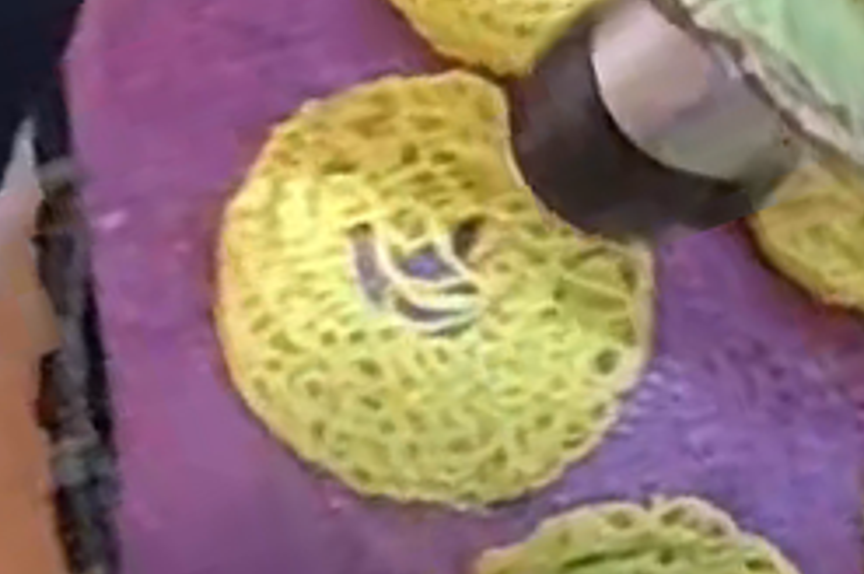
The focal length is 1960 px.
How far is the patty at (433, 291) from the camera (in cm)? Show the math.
Endpoints: (213, 291), (654, 291)
Real span: about 8.3 cm
Apparent span = 654 - 213 = 441 px
Depth = focal length * real span / apparent span = 1960 * 8.3 / 441 = 36.9 cm
